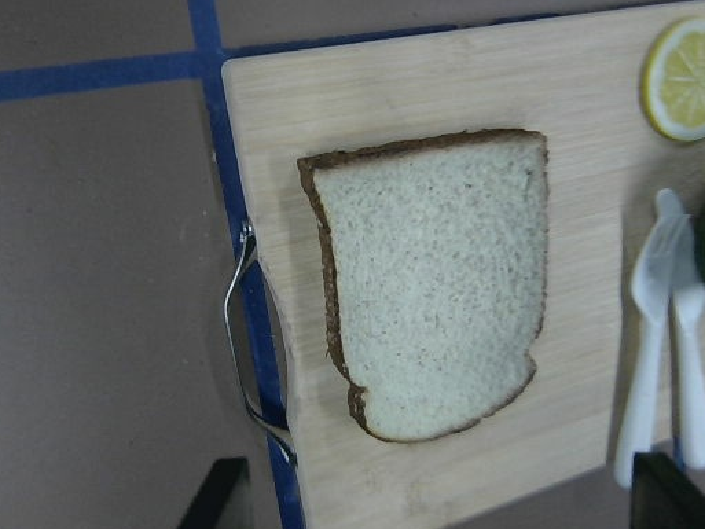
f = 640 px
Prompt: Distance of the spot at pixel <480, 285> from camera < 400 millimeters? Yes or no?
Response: Yes

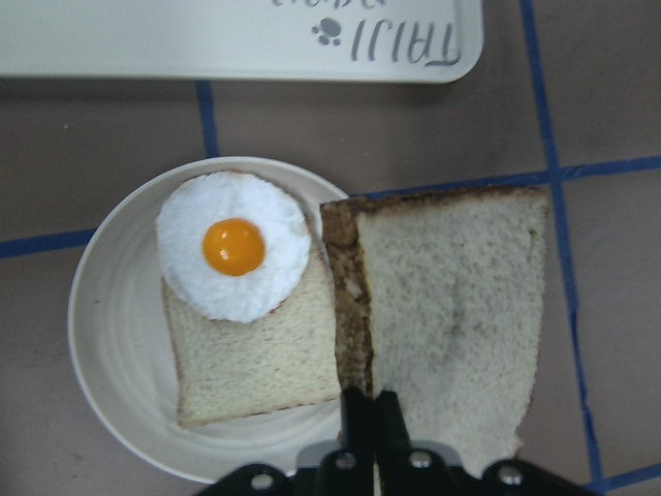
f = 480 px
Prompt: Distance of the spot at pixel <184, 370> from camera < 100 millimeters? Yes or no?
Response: No

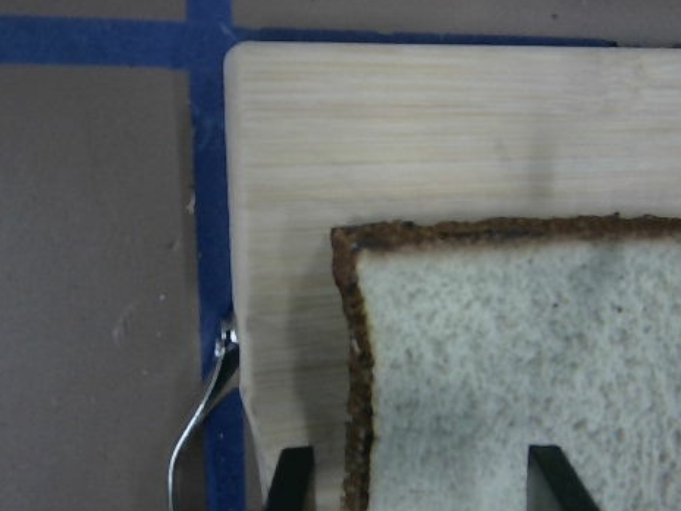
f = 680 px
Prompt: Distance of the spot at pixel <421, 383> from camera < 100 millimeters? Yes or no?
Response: No

